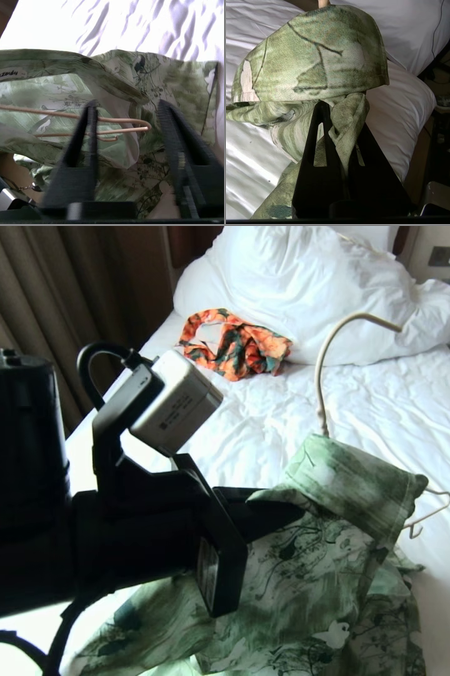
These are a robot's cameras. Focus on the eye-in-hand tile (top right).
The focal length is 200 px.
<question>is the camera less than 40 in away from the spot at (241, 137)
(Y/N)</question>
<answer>Y</answer>
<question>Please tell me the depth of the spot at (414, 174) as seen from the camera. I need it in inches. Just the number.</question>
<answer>21.2</answer>
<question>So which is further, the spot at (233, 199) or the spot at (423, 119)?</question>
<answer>spot at (423, 119)</answer>
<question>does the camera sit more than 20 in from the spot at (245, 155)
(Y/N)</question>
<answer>N</answer>
